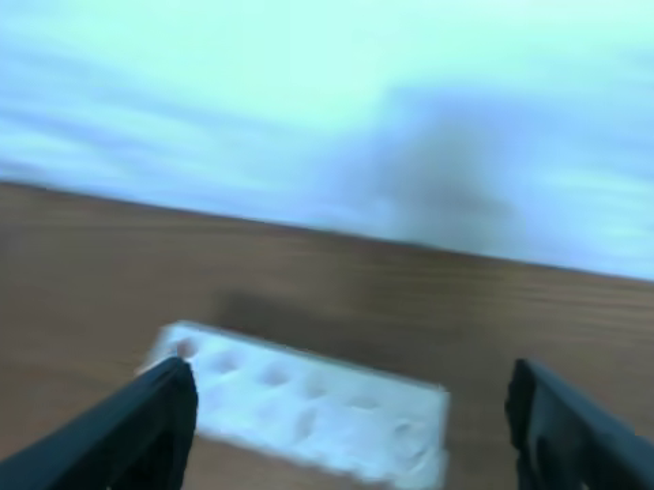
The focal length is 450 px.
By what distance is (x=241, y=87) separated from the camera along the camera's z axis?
11.96 inches

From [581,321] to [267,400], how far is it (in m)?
0.27

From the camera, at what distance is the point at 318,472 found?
0.32 meters

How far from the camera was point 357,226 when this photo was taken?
0.41 meters

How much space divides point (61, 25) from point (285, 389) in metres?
0.27

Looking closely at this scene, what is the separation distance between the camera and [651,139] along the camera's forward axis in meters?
0.26

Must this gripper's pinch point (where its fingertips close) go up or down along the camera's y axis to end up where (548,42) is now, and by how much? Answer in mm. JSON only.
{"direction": "up", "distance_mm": 135}

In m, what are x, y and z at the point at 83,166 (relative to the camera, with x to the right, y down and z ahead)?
(-0.232, -0.075, 0.438)

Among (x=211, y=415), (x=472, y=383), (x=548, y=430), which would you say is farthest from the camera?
(x=472, y=383)

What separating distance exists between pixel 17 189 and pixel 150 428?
1.665ft

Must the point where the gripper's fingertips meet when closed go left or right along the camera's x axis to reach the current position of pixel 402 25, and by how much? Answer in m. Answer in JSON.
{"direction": "right", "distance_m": 0.035}

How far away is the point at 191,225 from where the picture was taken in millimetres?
441

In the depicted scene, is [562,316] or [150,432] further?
[562,316]

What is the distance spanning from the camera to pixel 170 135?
365 millimetres

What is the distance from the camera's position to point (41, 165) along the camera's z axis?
45.5 centimetres

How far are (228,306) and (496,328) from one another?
0.753ft

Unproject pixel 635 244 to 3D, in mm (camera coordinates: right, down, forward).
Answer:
(248, -1, 342)

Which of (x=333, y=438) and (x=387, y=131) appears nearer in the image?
(x=333, y=438)

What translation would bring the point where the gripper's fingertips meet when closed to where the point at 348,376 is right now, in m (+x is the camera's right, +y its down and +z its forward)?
(0.007, 0.048, 0.166)

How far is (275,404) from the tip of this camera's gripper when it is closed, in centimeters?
17.9

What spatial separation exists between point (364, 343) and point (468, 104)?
20.1 centimetres

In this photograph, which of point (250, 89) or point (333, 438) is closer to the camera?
point (333, 438)

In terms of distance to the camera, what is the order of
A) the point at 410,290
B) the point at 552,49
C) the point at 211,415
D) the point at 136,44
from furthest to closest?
1. the point at 410,290
2. the point at 136,44
3. the point at 211,415
4. the point at 552,49

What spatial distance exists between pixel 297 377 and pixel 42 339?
25.6 cm

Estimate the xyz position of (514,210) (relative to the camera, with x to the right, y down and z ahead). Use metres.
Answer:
(0.148, -0.027, 0.342)

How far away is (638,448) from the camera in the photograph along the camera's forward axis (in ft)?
0.20

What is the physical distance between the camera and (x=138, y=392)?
0.08 metres
